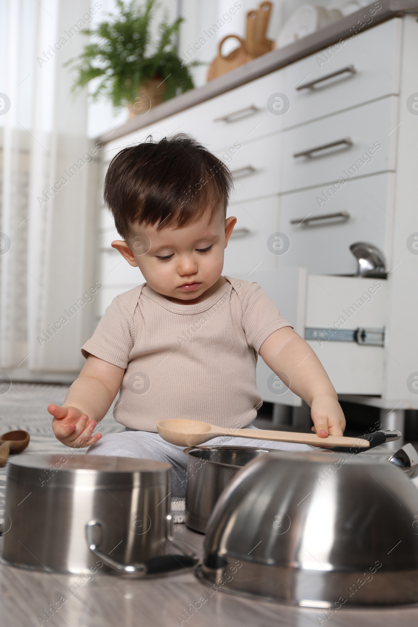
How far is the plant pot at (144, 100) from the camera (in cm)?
252.7
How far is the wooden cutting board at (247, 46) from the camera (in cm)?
199.6
